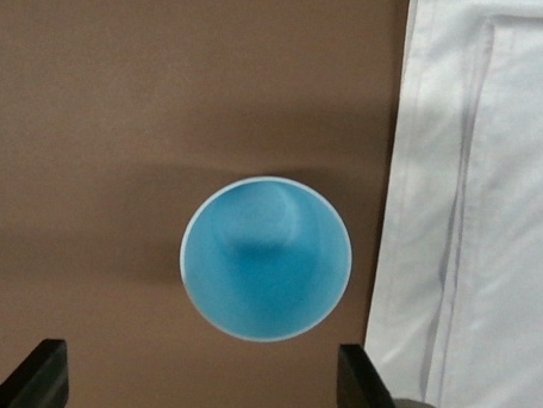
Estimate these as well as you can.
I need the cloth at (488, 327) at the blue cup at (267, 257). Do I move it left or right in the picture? left
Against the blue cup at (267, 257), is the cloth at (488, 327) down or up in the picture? down
